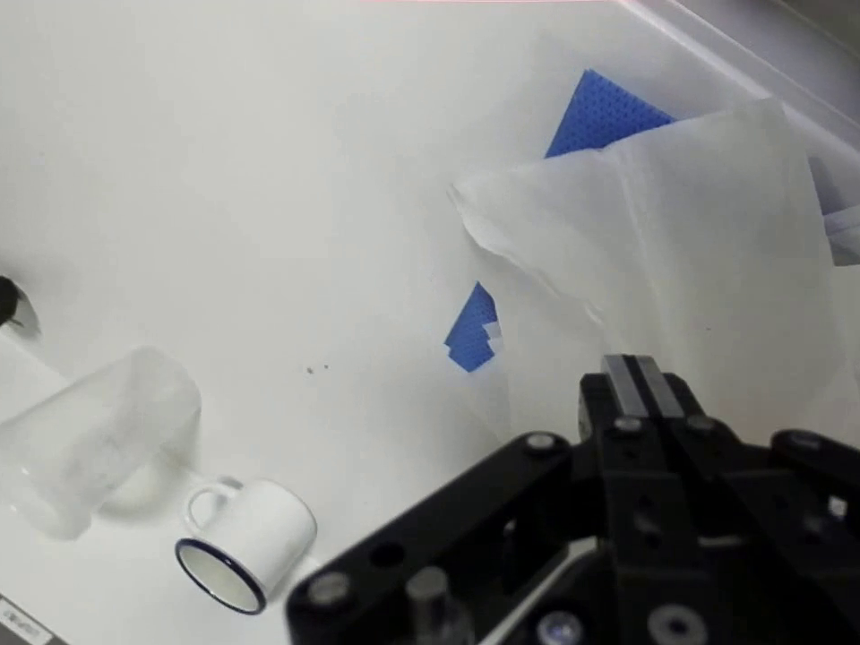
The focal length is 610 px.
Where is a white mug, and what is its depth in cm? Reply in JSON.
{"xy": [253, 537], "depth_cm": 51.3}
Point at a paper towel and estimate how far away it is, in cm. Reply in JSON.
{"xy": [715, 224], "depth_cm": 25.6}
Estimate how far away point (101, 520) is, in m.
0.559
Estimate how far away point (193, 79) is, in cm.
33.9
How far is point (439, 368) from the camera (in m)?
0.385
